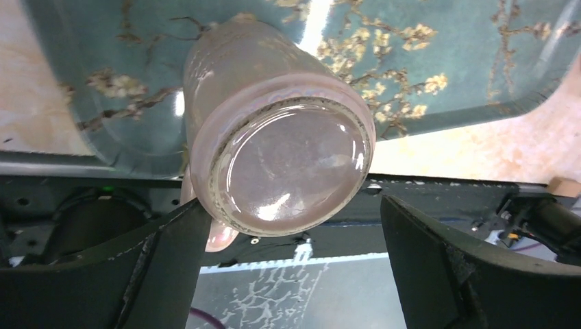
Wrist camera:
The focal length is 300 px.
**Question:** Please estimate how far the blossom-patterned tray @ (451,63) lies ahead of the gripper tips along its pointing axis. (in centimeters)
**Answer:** Approx. 16.2 centimetres.

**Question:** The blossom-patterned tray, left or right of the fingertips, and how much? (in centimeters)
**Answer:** Roughly 14.2 centimetres right.

